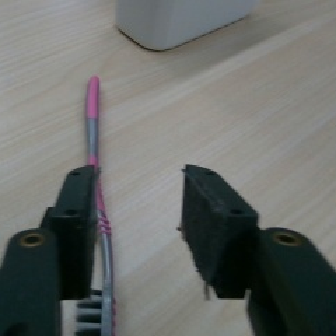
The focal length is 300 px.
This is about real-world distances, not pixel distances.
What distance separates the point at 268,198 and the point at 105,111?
4.82 inches

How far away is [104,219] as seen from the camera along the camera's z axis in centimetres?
16.4

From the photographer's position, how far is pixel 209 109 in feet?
0.780

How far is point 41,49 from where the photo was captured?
0.248 meters

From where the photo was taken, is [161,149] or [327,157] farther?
[327,157]

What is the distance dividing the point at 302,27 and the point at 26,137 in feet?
1.018

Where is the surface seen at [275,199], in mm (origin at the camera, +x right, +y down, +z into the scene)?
(64, 19, 198)

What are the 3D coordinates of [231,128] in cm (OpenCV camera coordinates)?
(4.5, -2.9, 23.0)

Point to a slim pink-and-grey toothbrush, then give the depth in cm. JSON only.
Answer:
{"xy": [94, 132], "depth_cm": 19.7}

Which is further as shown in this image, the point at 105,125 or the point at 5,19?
the point at 5,19

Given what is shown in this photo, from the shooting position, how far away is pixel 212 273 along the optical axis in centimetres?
8.0

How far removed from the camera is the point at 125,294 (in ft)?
0.475

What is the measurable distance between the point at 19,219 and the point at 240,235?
126mm

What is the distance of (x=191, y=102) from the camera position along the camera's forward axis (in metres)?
0.239

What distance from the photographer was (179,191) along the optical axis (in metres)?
0.188

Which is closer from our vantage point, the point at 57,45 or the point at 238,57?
the point at 57,45

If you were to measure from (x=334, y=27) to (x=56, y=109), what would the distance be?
0.314m

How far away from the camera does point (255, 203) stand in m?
0.193
